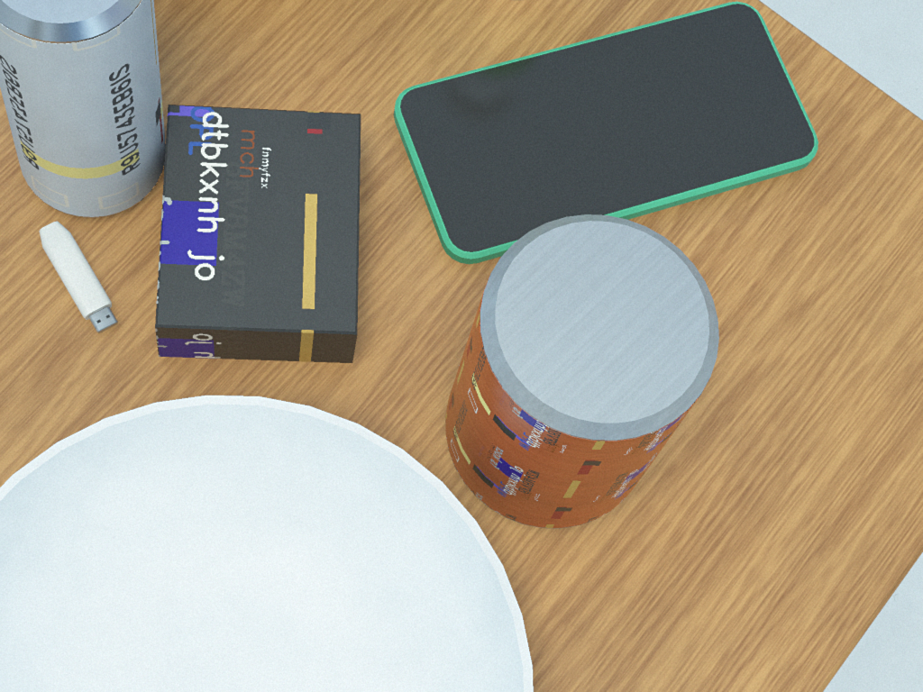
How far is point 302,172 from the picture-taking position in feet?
2.133

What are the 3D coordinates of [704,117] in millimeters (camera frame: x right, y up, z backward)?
(93, 87, -702)

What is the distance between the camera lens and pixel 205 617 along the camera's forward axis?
0.617 m

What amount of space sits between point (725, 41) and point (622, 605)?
8.93 inches

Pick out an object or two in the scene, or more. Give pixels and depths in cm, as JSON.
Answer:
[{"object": "plug", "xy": [77, 276], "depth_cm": 65.3}, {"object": "box", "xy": [260, 235], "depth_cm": 64.0}]

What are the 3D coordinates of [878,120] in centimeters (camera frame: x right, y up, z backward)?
(16.4, 8.9, -72.0)

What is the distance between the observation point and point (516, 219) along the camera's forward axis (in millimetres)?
678

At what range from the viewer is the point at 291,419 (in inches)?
23.75

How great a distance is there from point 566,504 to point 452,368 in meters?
0.078

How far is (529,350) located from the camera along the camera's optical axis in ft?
1.805

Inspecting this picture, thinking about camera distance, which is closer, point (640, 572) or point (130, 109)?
point (130, 109)

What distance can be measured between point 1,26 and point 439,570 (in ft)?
0.729

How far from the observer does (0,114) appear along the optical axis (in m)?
0.678

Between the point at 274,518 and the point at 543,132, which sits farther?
the point at 543,132

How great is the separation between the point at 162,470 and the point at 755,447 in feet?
0.700

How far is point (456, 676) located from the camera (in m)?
0.603

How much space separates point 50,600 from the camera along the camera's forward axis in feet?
1.979
